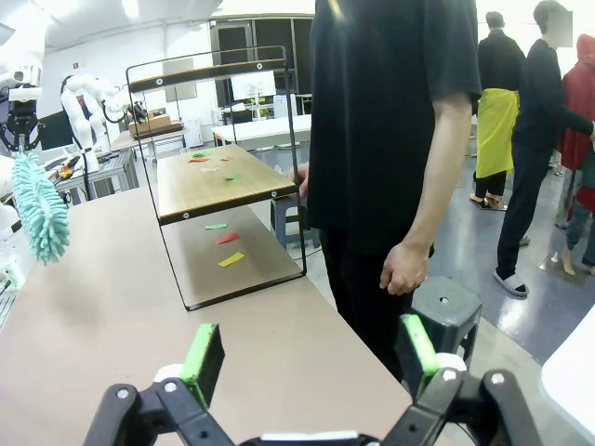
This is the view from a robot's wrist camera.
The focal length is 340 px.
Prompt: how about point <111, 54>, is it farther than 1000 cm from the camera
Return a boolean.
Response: false

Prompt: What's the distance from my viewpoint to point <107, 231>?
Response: That's 81 cm.

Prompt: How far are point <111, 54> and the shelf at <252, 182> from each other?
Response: Around 668 cm.

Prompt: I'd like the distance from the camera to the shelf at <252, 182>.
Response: The depth is 53 cm.

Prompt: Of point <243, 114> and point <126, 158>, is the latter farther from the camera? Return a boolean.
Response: false

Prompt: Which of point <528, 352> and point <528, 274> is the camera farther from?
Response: I think point <528, 274>.

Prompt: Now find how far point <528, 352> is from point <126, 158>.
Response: Looks like 306 cm.

